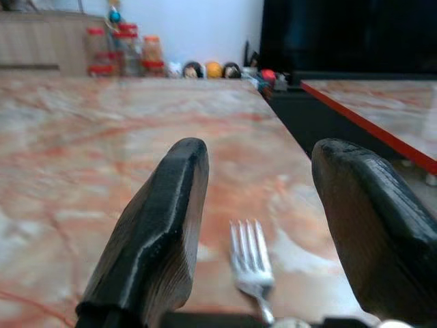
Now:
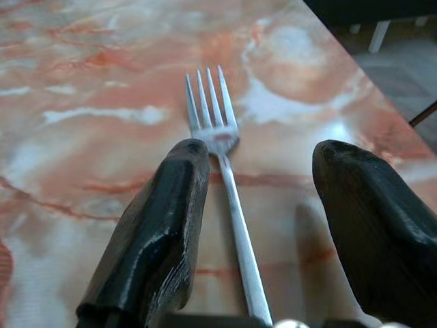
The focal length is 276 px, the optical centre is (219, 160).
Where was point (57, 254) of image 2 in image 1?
out of view
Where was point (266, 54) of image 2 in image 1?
[288, 207]
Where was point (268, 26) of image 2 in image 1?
[287, 182]
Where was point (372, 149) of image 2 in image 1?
hidden
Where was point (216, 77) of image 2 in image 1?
[253, 226]
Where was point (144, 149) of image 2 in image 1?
[198, 284]
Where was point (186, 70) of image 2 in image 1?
[229, 216]
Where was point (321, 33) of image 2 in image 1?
hidden
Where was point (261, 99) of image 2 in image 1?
[288, 249]
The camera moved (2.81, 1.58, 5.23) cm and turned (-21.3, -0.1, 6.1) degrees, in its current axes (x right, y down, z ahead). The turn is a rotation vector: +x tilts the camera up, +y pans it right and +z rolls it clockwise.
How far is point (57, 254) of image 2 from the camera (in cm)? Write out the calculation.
In image 1: out of view, so can't triangulate
Depth by eye ≈ 10.1 cm
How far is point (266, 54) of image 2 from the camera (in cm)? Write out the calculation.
In image 1: (288, 207)
Lens distortion: small
With the camera's turn undone = (288, 207) rotated by (21.3, 0.1, -6.1) degrees = (288, 96)
Parallax in y = 96 - 54 = 42 px
Pixels from centre = 96 - 160 = -64 px
Depth = (focal length · move down - pixels from centre · move ahead) / parallax = (276 · 1.58 - (-64) · 5.23) / 42 = (436.08 - (-334.72)) / 42 = 770.8 / 42 = 18.4 cm
